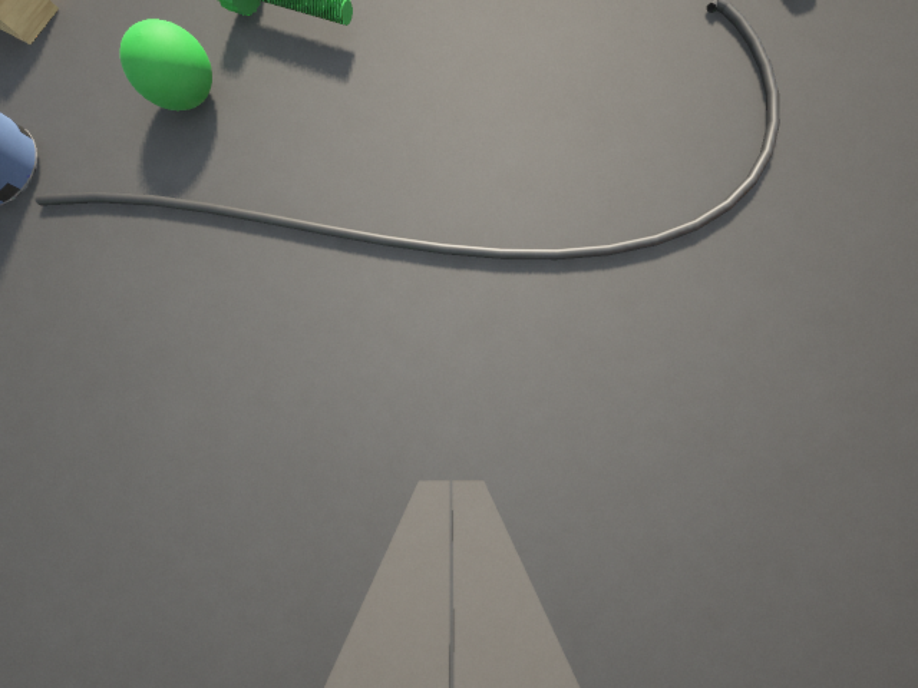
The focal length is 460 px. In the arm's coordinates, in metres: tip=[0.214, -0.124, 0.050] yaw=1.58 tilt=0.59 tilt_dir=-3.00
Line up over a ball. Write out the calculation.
Ball: at (165, 65)
Spot straight below the gripper: (470, 463)
Gap right in the image ≈ -0.142 m
Gap up in the image ≈ 0.186 m
Image right, in the arm's axes = (cos(yaw), sin(yaw)) = (cos(1.58), sin(1.58)) = (-0.009, 1.000)
Image up, in the arm's axes = (-sin(yaw), cos(yaw)) = (-1.000, -0.009)
Move = gap right × image right + gap up × image up = -0.142 × (-0.009, 1.000) + 0.186 × (-1.000, -0.009) = (-0.185, -0.144) m
Target = tip + move = (0.214, -0.124) + (-0.185, -0.144) = (0.029, -0.268) m
Distance to move = √((-0.185)² + (-0.144)²) = 0.234 m
Lined up before moving (within 0.02 m)? 0.234 ≥ 0.02, so no
